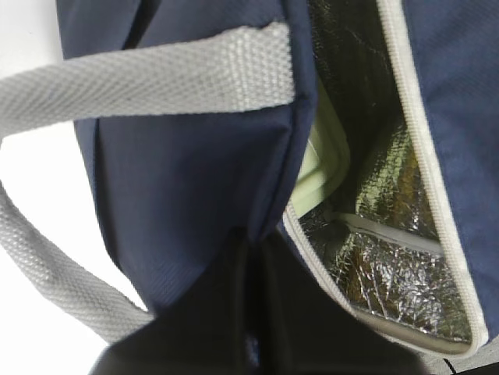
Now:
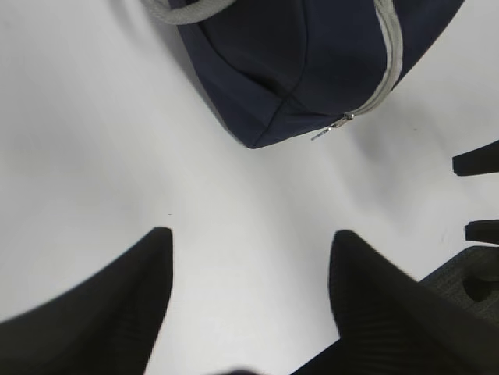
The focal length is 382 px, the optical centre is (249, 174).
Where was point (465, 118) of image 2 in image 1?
out of view
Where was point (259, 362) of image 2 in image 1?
out of view
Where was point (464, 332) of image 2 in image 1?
on the gripper
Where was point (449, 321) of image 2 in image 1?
on the gripper
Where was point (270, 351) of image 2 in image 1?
out of view
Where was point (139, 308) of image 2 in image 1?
on the gripper
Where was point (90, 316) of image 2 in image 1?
on the gripper
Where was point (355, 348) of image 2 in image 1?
on the gripper
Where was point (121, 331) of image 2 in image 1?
on the gripper
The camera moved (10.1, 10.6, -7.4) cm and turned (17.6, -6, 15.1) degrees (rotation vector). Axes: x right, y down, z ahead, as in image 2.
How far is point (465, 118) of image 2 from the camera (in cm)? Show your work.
Match in image 1: out of view, so can't triangulate
Depth by eye ≈ 42.2 cm
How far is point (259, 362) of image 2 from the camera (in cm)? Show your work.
Match in image 1: out of view, so can't triangulate
Depth by eye ≈ 33.1 cm
